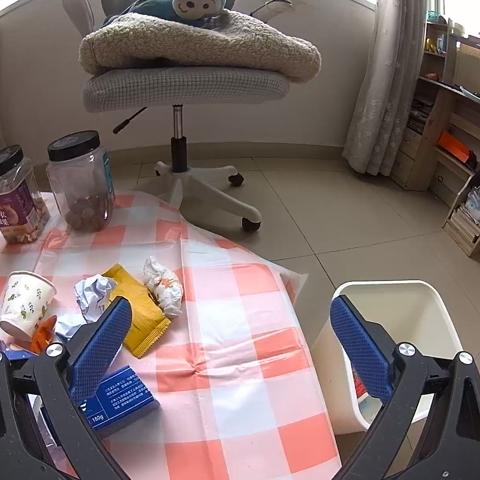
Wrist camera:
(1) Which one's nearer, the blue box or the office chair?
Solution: The blue box.
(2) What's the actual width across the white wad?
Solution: 3.9 cm.
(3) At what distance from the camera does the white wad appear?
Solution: 28.2 cm.
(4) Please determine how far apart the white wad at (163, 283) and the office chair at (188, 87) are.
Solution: 34.0 cm.
